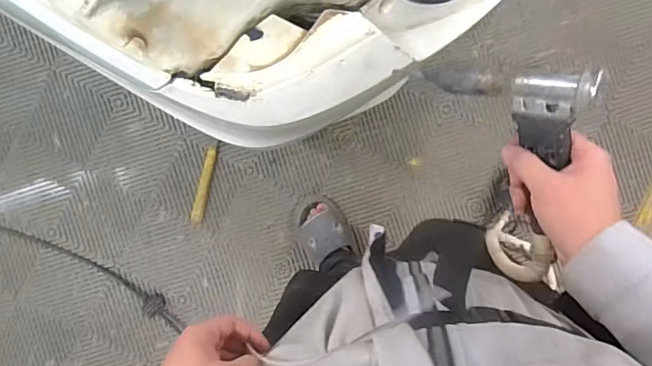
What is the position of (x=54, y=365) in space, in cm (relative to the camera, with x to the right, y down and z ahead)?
(-60.9, 41.0, 110.6)

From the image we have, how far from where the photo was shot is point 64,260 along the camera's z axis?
111.7cm

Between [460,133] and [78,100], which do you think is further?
[460,133]

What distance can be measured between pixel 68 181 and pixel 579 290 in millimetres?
1073

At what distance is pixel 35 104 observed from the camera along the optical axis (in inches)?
43.31

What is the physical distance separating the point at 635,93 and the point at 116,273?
132.4cm

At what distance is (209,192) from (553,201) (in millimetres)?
921

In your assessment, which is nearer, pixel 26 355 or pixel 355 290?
pixel 355 290

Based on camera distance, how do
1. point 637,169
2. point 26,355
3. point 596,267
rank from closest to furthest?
1. point 596,267
2. point 26,355
3. point 637,169

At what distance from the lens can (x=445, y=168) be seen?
1280 mm

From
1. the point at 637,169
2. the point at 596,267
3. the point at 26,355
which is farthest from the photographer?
the point at 637,169

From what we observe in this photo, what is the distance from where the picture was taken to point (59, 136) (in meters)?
1.120

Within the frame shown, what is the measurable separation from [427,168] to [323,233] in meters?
0.318

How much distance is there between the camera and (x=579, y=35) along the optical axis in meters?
1.247

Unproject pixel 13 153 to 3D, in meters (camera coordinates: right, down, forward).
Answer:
(-0.696, -0.066, 1.090)

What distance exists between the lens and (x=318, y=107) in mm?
621

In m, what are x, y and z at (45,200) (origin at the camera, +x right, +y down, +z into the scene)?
(-0.632, 0.040, 1.107)

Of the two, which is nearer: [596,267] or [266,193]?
[596,267]

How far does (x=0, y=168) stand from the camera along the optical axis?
1.077 meters

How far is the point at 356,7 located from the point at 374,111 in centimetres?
66.9

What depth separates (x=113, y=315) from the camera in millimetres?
1148

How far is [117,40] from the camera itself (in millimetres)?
506

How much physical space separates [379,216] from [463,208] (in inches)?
8.39
